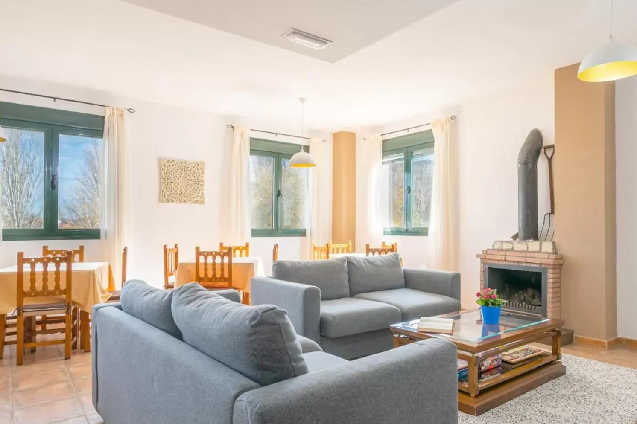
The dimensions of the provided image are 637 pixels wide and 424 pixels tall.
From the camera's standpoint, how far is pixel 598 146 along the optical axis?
379cm

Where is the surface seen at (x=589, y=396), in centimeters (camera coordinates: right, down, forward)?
(172, 117, 265)

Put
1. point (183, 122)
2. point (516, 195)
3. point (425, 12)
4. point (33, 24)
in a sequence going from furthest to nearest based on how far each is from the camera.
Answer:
point (183, 122) → point (516, 195) → point (33, 24) → point (425, 12)

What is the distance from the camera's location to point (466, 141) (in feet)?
17.5

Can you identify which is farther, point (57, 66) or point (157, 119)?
point (157, 119)

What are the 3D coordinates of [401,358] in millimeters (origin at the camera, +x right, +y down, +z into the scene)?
(279, 495, 1416)

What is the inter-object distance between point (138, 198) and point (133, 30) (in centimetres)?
243

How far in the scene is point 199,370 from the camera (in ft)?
4.42

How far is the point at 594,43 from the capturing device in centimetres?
348

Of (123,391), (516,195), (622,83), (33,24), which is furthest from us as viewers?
(516,195)

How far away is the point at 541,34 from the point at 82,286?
14.3ft

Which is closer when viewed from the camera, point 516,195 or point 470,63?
point 470,63

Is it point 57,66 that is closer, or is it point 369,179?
point 57,66

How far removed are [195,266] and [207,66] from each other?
78.7 inches

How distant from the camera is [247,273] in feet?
14.6

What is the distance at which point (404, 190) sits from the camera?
6250 mm

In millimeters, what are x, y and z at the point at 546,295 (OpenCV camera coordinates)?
(2135, 781, 3920)

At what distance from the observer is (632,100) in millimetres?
3805

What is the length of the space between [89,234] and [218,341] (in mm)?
4239

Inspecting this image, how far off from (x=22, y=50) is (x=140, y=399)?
3.58 m

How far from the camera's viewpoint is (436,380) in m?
1.50

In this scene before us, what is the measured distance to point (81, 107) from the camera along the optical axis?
4.93 m

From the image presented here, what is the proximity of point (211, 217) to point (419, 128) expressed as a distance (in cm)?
317
